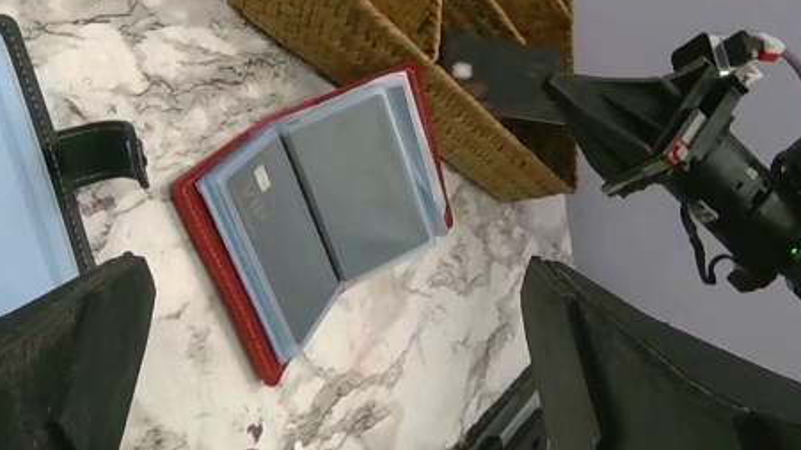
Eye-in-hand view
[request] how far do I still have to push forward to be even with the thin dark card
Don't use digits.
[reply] two hundred fifty-nine millimetres
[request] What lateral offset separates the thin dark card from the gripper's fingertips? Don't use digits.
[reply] right ninety-two millimetres
